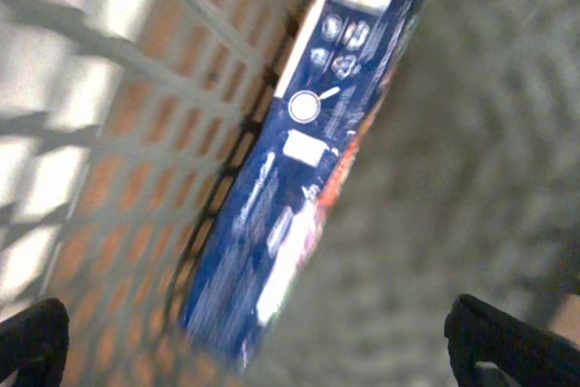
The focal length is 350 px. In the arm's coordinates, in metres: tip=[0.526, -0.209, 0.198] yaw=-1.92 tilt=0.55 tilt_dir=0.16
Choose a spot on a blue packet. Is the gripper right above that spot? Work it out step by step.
Blue packet: pixel (353, 36)
Going straight down, the gripper lands at: (338, 244)
Error right in the picture ≈ 0.015 m
Error up in the picture ≈ 0.122 m
Picture right, in the arm's axes = (cos(yaw), sin(yaw)) = (cos(-1.92), sin(-1.92)) = (-0.342, -0.940)
Picture up, in the arm's axes = (-sin(yaw), cos(yaw)) = (0.940, -0.342)
Move = error right × picture right + error up × picture up = 0.015 × (-0.342, -0.940) + 0.122 × (0.940, -0.342) = (0.110, -0.056) m
Target = tip + move = (0.526, -0.209) + (0.110, -0.056) = (0.636, -0.265) m
Distance to move = √(0.110² + (-0.056)²) = 0.123 m
Lined up (within 0.02 m)? 0.123 ≥ 0.02, so no
